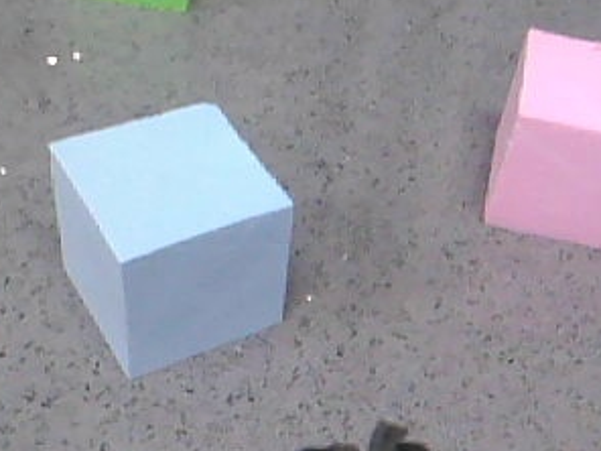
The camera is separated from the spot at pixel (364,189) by 42 cm.
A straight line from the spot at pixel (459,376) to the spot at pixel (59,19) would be 26 cm long.
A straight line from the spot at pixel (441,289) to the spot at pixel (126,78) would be 18 cm long.
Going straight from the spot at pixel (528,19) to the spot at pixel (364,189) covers 17 cm.
